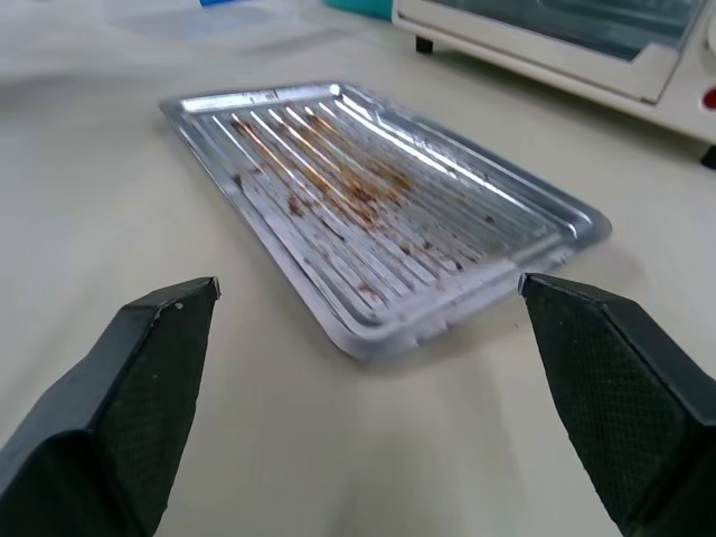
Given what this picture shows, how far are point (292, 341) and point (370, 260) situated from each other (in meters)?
0.049

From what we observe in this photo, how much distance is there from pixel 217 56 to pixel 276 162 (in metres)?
0.222

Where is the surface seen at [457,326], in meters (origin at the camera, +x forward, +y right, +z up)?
(0.153, 0.038, -0.021)

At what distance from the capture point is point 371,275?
0.544ft

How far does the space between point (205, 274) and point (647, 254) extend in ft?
0.631

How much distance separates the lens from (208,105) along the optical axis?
0.274 meters

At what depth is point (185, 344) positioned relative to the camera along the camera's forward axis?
0.081 metres

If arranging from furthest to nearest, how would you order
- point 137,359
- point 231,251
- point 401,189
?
point 401,189, point 231,251, point 137,359

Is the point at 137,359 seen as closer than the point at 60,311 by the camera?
Yes

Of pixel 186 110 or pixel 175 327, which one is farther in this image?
pixel 186 110

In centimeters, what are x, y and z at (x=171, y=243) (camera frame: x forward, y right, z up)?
(18.0, -7.2, 0.9)

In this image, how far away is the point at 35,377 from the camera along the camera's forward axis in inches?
5.05

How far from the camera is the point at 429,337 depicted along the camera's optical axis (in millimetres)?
139

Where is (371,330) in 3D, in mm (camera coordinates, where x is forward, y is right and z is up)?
(142, 7, -21)

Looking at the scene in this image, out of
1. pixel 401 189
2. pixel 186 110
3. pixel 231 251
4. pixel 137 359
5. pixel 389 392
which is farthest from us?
pixel 186 110

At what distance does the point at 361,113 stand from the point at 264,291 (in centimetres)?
17.4

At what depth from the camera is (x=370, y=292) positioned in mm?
158

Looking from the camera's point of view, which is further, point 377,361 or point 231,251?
point 231,251

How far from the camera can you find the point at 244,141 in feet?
0.807

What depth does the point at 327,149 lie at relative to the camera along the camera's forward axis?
24.7 cm

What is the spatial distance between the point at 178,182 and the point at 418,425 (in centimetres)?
16.4

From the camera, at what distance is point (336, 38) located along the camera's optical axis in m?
0.460

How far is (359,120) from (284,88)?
5.9 centimetres
